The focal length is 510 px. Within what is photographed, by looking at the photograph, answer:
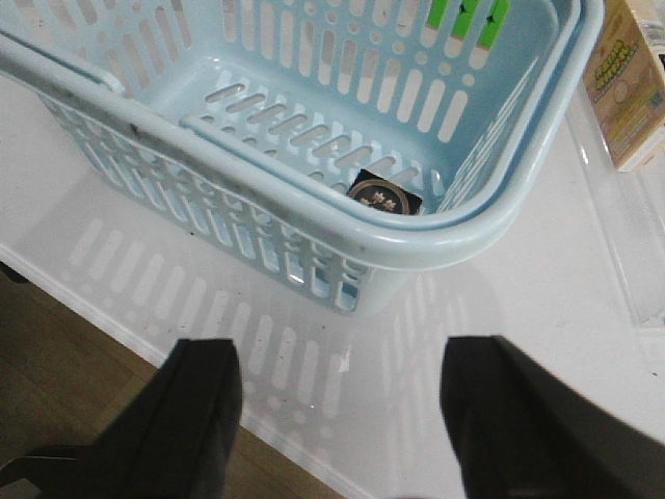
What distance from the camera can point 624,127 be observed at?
1.423ft

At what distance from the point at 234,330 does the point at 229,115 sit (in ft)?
0.624

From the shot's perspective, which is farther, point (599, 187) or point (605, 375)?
point (599, 187)

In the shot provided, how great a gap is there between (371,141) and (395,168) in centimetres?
3.3

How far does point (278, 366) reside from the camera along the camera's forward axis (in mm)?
356

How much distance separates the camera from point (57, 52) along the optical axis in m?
0.232

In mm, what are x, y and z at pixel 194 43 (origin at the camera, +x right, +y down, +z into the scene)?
(-117, -170, 450)

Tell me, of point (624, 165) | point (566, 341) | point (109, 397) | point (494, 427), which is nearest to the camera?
point (494, 427)

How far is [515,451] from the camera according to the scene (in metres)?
0.079

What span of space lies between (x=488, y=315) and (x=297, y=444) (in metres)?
0.167

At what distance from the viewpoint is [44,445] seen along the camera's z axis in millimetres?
1012

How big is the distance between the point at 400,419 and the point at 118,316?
20.9 cm

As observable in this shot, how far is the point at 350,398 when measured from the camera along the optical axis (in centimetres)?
35.0

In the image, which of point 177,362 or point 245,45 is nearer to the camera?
point 177,362

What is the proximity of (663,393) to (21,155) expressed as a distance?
1.712ft

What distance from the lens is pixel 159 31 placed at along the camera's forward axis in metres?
0.410

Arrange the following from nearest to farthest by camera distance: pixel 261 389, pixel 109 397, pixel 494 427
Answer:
pixel 494 427 → pixel 261 389 → pixel 109 397

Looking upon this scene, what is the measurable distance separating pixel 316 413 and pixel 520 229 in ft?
0.723

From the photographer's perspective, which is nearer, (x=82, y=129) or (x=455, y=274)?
(x=82, y=129)

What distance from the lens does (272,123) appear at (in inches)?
17.56

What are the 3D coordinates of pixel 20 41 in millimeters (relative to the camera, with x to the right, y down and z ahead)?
(-141, -90, 236)

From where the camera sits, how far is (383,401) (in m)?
0.350

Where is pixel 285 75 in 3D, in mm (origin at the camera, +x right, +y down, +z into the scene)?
(-39, -144, 455)
